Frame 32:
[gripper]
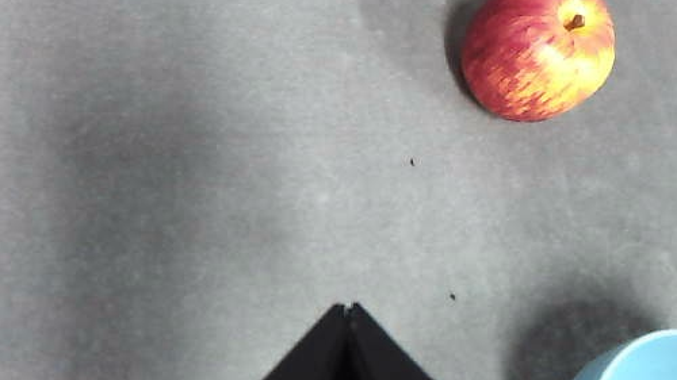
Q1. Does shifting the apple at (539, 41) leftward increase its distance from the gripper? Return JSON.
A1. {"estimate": false}

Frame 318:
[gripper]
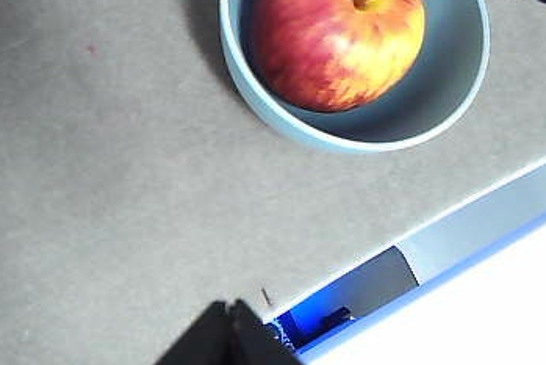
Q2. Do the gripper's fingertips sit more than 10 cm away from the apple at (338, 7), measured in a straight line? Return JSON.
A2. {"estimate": true}

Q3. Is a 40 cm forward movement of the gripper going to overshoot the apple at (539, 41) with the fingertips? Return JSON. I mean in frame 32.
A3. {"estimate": true}

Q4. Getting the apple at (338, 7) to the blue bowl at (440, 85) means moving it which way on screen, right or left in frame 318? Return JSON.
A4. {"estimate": "right"}

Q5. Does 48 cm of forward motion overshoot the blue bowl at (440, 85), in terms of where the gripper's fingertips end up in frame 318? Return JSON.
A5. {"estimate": true}

